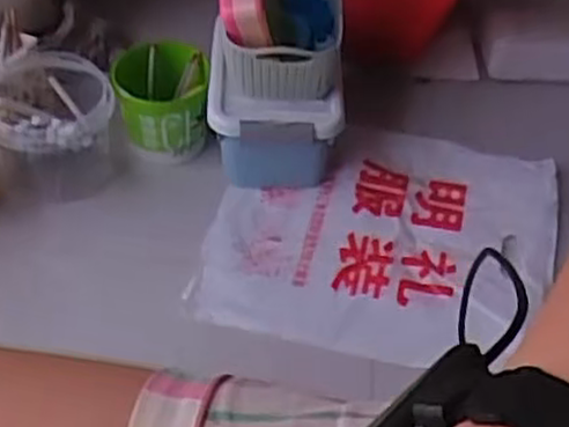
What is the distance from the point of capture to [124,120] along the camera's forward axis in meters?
1.165

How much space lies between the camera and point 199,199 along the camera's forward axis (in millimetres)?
1201

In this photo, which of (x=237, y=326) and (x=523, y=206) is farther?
(x=523, y=206)

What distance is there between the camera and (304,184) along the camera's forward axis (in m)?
1.205

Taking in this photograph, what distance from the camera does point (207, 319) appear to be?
1.065 m

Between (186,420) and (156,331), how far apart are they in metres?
0.666

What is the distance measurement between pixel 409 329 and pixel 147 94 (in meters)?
0.467

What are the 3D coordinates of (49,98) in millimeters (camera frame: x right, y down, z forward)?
(-335, -164, 1242)

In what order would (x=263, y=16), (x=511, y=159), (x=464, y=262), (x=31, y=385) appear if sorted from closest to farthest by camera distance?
(x=31, y=385), (x=263, y=16), (x=464, y=262), (x=511, y=159)

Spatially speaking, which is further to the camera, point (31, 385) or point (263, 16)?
point (263, 16)

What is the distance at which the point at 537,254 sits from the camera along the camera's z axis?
1142 millimetres

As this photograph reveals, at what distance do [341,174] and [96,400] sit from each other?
2.705 ft

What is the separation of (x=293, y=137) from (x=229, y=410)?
2.372ft

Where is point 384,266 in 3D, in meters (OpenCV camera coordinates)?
(0.134, 0.071, 1.137)

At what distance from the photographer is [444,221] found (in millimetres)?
1194

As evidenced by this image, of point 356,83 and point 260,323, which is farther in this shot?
point 356,83

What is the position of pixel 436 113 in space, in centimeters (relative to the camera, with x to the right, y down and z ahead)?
(25.2, -16.4, 139.6)

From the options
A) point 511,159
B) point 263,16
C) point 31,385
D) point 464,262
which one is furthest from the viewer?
point 511,159

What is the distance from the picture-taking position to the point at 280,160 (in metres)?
1.159

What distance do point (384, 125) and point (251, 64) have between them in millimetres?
360

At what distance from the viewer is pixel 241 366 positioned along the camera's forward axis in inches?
40.90

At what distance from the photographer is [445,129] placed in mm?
1380

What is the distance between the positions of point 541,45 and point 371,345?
24.55 inches
